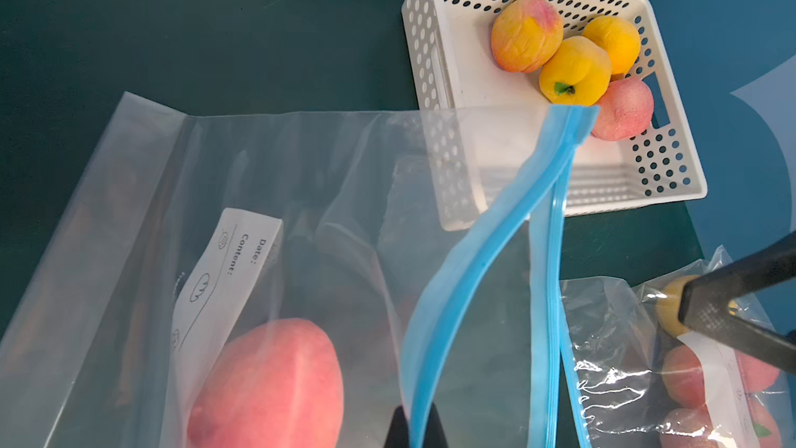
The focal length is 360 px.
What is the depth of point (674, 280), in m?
0.43
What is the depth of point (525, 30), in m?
0.38
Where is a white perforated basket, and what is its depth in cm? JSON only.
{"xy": [638, 171], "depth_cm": 46.8}
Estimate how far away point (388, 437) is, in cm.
7.9
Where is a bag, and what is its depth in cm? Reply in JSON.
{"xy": [673, 399], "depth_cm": 35.9}
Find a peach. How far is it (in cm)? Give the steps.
Position in the image: (528, 23)
Opposite edges: (501, 12), (548, 59)
Size in the image = sqrt((548 - 501)^2 + (59 - 12)^2) = 66 px
Physical size: about 7.1 cm
Depth = focal length * physical size / size in the image = 360 * 7.1 / 66 = 38.7 cm
